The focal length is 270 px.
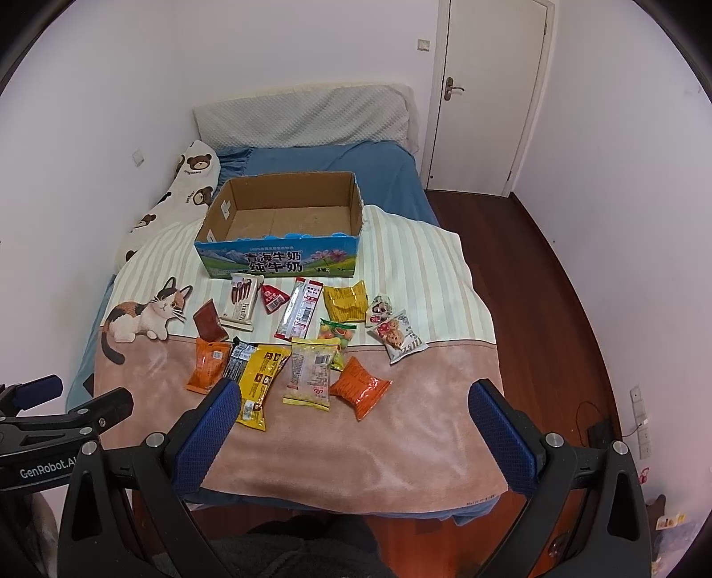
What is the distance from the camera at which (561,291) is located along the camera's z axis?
1538mm

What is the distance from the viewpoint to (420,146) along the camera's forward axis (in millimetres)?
1802

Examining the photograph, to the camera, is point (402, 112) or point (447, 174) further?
point (447, 174)

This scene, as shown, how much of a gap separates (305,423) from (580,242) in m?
1.98

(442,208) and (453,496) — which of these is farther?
(442,208)

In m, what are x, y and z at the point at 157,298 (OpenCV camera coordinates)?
(-0.455, -0.006, 0.520)

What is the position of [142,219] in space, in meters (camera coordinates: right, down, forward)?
(-1.097, -0.427, 1.069)

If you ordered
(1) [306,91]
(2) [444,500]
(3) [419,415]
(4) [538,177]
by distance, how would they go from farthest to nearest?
(4) [538,177] → (1) [306,91] → (3) [419,415] → (2) [444,500]

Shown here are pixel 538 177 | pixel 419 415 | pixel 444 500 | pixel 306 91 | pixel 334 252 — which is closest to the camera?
pixel 444 500

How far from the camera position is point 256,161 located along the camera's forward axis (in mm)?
1519

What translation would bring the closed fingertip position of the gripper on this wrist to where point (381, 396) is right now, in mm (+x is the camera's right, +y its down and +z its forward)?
(46, 126, 317)

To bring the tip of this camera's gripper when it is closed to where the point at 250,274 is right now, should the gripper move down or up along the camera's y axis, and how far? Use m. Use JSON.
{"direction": "up", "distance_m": 0.094}

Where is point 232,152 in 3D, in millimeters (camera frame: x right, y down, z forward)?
(-835, -1026, 1561)

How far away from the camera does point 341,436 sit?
405 millimetres

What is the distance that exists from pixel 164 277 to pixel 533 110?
2514mm

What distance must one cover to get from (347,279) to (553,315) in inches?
61.51

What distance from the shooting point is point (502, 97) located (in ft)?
4.53

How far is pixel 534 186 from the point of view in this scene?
1.77m

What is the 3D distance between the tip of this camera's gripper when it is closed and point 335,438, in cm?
33.2

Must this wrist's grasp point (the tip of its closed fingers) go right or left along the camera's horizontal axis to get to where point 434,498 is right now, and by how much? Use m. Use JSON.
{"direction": "right", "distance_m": 0.123}

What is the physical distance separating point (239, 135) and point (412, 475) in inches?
81.16

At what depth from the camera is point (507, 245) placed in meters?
1.77

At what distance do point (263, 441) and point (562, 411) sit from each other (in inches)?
58.98

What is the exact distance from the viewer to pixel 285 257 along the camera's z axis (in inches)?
20.47

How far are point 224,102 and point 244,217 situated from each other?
1.43 metres

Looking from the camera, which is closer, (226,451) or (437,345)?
(226,451)

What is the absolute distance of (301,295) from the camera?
54.8cm
